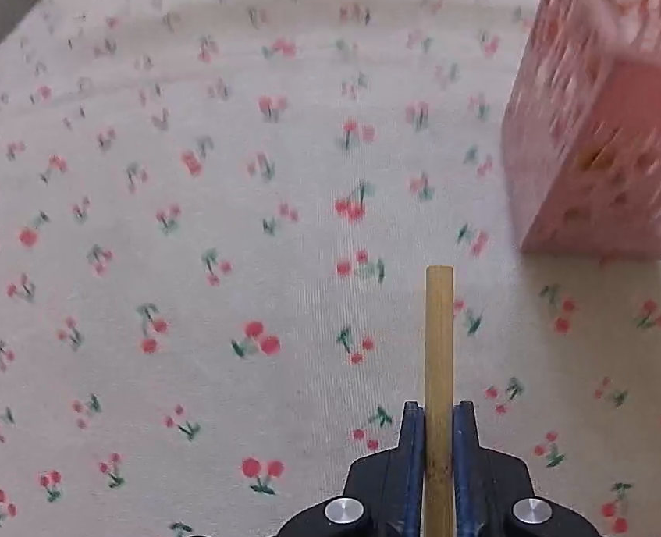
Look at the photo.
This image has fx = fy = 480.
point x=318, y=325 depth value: 16.7 centimeters
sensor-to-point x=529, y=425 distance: 14.5 centimeters
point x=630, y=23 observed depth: 13.7 centimeters
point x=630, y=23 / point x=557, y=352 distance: 12.9 centimeters
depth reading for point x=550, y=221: 15.2 centimeters
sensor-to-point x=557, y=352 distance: 15.6 centimeters
